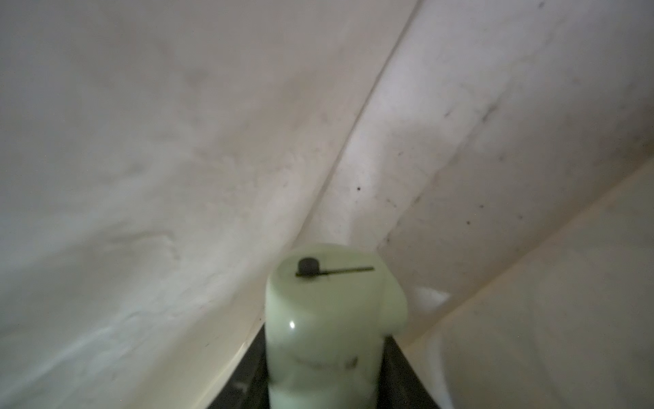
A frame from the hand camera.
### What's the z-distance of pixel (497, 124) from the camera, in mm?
roughly 70 mm

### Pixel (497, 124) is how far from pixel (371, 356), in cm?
roughly 7.9 cm

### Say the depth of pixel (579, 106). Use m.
roughly 0.060 m

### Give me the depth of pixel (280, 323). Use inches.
roughly 2.9 in

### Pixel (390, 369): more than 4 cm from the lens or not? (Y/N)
Y

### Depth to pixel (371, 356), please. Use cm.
roughly 7.5 cm

